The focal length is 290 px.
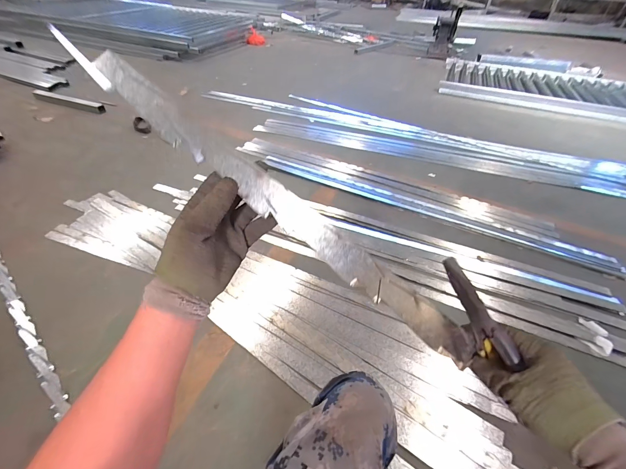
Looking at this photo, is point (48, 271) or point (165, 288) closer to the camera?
point (165, 288)

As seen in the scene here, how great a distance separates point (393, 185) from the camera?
181.9 centimetres

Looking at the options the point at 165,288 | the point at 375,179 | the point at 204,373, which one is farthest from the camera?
the point at 375,179

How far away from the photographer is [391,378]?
0.97 meters

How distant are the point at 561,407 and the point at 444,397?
0.79m

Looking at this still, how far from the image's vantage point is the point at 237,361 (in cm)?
99.5

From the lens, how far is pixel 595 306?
113.3 cm

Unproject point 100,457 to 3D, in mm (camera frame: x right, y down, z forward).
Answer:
(-176, 184, 238)

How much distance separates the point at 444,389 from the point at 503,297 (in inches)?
19.82

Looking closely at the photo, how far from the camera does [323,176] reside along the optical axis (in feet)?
5.99

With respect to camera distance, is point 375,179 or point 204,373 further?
point 375,179

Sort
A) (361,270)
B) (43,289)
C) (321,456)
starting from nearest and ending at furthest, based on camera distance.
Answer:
(361,270) → (321,456) → (43,289)

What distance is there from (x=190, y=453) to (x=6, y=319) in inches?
35.43

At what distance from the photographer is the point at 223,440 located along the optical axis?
2.735 ft

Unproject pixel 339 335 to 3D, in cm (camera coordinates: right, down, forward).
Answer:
(10.0, 37.6, 107.3)

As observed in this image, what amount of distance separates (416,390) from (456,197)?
1250mm

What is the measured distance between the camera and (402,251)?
4.666 ft

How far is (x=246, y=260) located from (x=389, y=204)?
3.083 ft

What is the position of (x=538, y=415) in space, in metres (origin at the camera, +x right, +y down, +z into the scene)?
(0.214, 0.172, 0.273)

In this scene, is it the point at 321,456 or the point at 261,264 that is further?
the point at 261,264

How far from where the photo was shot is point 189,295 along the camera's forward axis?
0.30 meters

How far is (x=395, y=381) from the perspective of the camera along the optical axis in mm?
961

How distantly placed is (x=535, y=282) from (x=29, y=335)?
2041 millimetres
